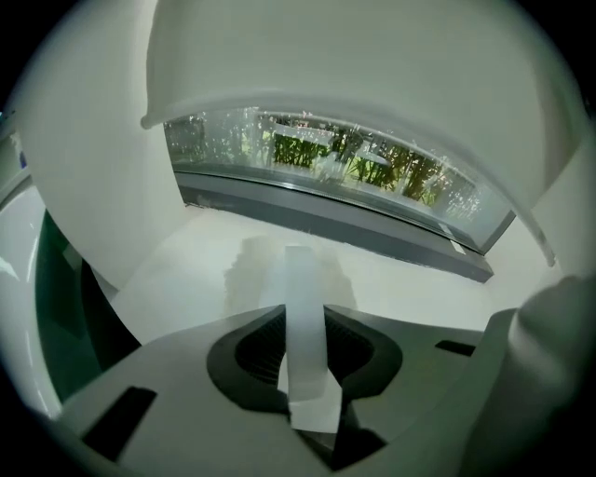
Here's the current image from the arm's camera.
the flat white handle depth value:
8.0 cm
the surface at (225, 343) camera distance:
5.3 cm
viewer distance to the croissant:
no croissant visible
